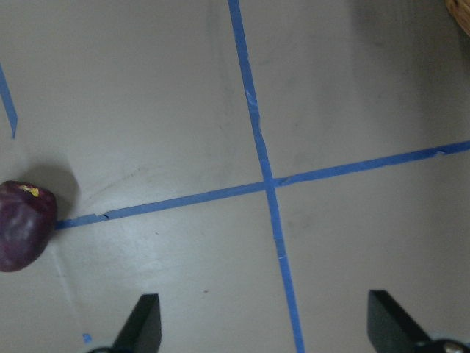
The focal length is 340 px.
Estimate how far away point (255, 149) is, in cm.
34.8
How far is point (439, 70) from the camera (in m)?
0.33
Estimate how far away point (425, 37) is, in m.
0.32
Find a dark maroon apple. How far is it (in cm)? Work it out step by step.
Pixel: (28, 206)
Edge pixels: (28, 184), (28, 265)
Apparent span = 265 - 184 = 81 px
Actual span ≈ 7.9 cm
Depth = focal length * actual span / apparent span = 340 * 7.9 / 81 = 33.2 cm
